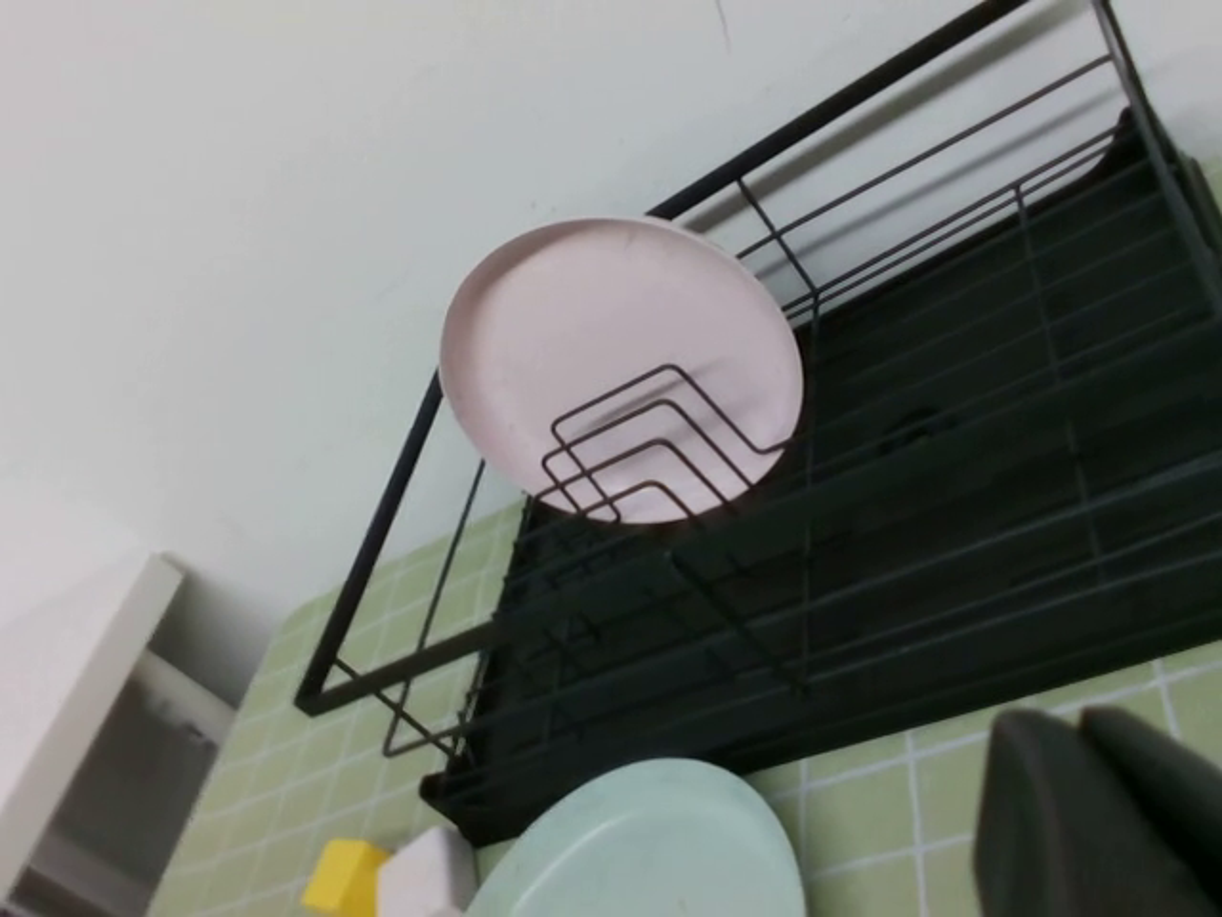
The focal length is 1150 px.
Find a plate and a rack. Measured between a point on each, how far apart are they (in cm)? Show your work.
Plate: at (579, 306), depth ~ 58.9 cm
Rack: at (1058, 495), depth ~ 49.8 cm
Gap across the image ~ 22.8 cm
Depth gap = 58.9 - 49.8 = 9.1 cm
Total distance = sqrt(gap across the image**2 + depth gap**2) = sqrt(22.8**2 + 9.1**2) = 24.5 cm
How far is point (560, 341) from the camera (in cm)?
60.5
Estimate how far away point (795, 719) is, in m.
0.498
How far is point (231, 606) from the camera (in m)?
1.027
